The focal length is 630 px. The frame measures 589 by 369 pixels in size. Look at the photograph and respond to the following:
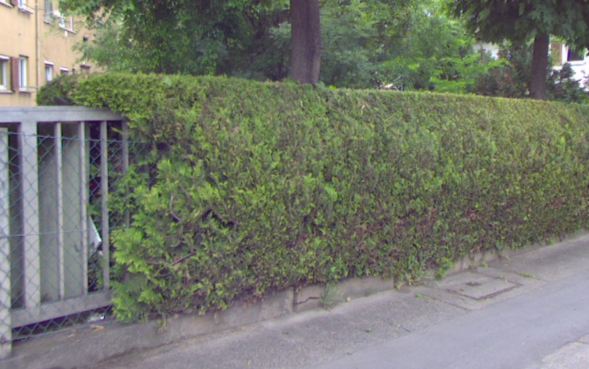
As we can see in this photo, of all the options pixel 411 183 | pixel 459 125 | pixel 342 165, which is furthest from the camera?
pixel 459 125

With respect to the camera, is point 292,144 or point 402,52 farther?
point 402,52

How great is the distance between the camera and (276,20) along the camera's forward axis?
13.2m

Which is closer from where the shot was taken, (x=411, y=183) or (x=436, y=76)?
(x=411, y=183)

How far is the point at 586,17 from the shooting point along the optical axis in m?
7.72

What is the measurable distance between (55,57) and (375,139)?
83.3 feet

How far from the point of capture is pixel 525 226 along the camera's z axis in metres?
6.90

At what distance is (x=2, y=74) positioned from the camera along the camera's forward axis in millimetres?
21607

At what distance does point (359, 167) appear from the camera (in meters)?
4.76

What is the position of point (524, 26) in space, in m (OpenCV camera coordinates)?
(3.02, -2.00, 8.37)

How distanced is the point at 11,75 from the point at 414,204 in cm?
2013

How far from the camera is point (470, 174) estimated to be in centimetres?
583

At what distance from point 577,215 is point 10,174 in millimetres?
6717

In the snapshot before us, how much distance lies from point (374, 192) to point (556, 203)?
327 cm

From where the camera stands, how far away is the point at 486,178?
607cm

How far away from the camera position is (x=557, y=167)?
278 inches

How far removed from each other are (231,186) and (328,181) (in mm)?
934

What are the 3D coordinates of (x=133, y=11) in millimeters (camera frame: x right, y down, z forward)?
(-3064, -3150, 11707)

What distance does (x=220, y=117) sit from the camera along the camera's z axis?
386cm

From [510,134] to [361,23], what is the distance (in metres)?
5.59

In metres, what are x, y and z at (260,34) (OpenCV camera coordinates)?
(-0.74, -3.12, 13.44)

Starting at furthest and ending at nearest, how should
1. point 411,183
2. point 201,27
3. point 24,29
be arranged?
point 24,29
point 201,27
point 411,183

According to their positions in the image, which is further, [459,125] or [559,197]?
[559,197]
